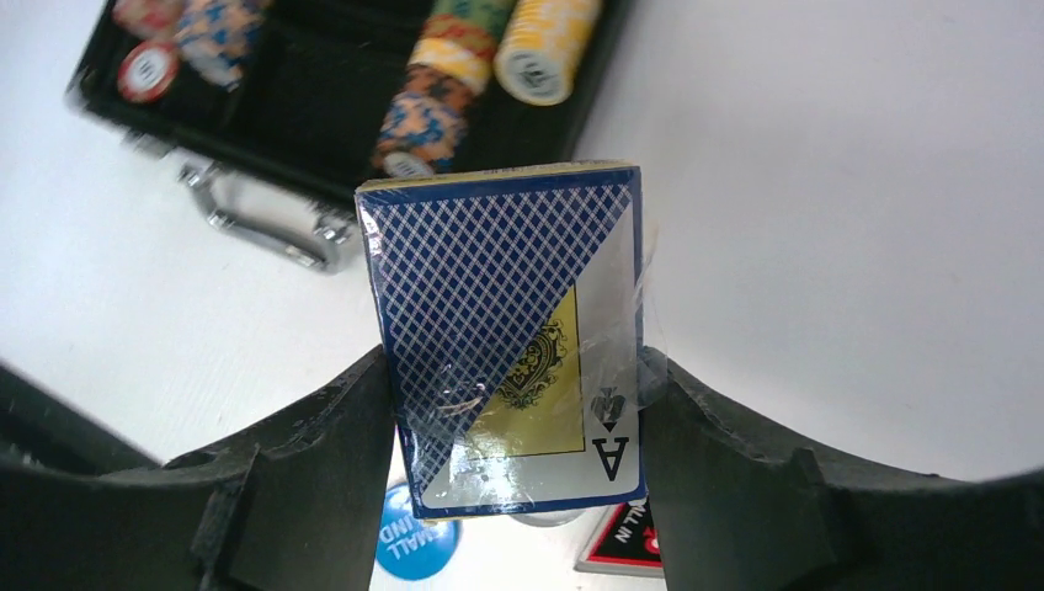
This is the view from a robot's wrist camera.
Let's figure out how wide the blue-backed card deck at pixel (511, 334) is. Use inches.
Roughly 2.4 inches.
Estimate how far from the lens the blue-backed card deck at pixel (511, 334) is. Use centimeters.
I'd estimate 12.5 centimeters.
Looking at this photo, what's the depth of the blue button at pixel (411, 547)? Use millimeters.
Its depth is about 280 millimeters.
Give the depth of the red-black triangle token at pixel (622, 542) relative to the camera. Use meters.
I'd estimate 0.259 meters.
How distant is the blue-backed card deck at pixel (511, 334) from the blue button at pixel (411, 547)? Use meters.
~0.206 meters
